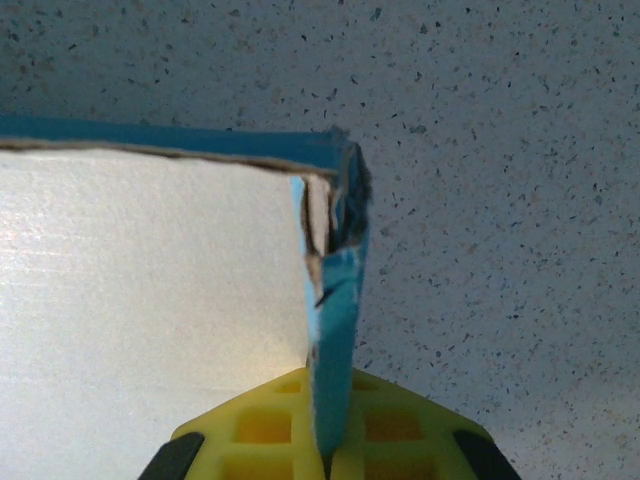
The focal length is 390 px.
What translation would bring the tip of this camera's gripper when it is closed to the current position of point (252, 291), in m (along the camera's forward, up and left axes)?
(0.058, 0.016, 0.028)

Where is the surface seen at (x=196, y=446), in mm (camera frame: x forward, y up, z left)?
(60, -31, 19)

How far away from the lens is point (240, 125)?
14.6cm

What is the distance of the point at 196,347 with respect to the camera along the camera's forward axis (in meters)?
0.154

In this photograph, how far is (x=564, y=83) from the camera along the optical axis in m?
0.173

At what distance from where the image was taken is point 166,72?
13.7cm

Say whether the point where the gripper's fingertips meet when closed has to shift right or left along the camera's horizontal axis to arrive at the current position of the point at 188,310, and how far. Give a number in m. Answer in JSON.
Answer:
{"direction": "left", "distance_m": 0.052}

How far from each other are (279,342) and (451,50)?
0.137 metres

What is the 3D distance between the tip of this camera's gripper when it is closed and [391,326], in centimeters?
8.8

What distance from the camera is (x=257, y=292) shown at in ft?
0.496

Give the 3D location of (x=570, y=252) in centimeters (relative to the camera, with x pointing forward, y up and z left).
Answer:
(19.1, -0.4, -12.2)

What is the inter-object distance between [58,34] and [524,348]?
9.22 inches

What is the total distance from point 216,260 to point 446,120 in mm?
110

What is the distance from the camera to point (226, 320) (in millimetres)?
152

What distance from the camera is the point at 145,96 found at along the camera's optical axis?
0.448ft

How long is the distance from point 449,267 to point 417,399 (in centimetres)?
11.2

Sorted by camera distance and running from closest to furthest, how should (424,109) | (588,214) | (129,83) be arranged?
1. (129,83)
2. (424,109)
3. (588,214)

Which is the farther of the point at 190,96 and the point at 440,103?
the point at 440,103

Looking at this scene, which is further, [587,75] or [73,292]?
[587,75]

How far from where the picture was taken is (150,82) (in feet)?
0.447

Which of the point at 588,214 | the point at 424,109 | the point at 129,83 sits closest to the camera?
the point at 129,83

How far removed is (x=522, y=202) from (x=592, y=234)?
0.150 feet

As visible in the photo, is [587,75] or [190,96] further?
[587,75]

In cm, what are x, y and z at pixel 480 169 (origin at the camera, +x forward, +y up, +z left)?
(17.1, 3.3, -7.0)

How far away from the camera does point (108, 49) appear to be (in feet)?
0.431

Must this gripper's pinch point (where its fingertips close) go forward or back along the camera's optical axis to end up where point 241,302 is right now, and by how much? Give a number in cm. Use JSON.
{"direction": "forward", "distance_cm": 5.8}

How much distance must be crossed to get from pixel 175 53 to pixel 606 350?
25.0cm
